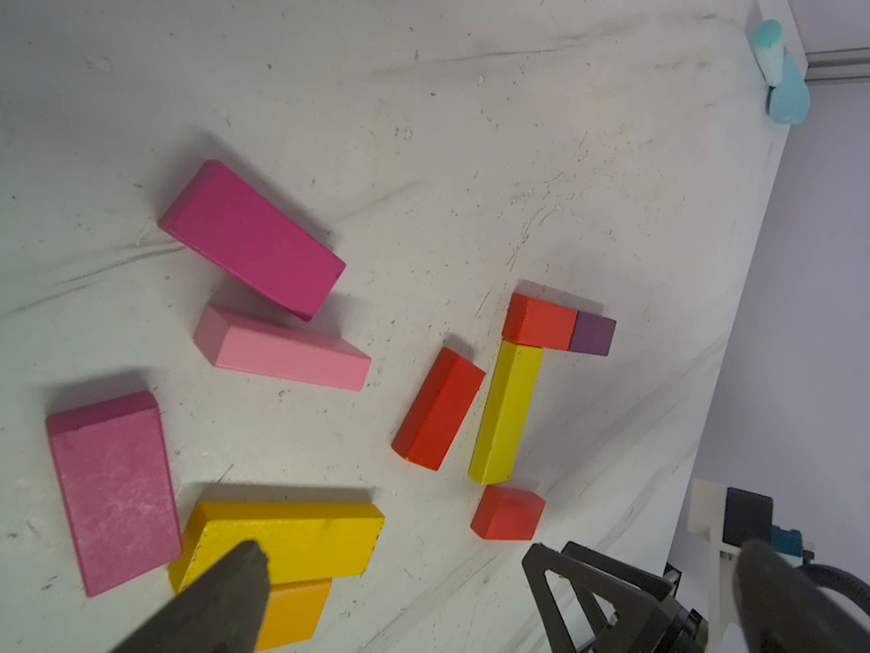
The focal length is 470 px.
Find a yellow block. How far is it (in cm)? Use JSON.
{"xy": [519, 358], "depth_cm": 30.5}
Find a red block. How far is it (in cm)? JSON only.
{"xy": [436, 416], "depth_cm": 26.1}
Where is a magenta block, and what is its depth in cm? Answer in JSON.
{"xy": [106, 439], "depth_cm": 15.5}
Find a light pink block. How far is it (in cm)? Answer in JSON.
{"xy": [254, 347], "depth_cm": 16.9}
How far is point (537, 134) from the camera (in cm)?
29.1
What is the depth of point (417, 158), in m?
0.23
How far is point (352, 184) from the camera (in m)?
0.21
